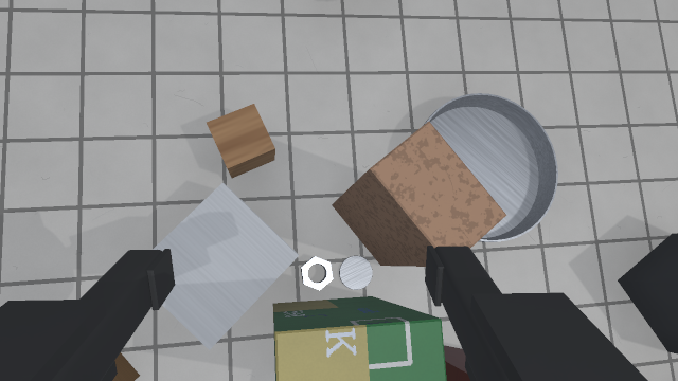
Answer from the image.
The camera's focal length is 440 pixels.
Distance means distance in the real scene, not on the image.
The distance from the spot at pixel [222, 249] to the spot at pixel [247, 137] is 2.8 inches.
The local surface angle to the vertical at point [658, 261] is 0°.
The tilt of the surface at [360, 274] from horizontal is 0°.
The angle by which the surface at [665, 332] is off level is 90°.
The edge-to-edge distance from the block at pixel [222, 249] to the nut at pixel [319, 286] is 0.3 inches.
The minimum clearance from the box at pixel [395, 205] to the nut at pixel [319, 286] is 1.0 inches.
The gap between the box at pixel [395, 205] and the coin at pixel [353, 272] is 0.2 inches.
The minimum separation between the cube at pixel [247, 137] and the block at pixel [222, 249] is 0.4 inches.
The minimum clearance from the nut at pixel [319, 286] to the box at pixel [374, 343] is 0.3 inches.
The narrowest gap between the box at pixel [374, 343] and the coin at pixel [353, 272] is 0.2 inches.
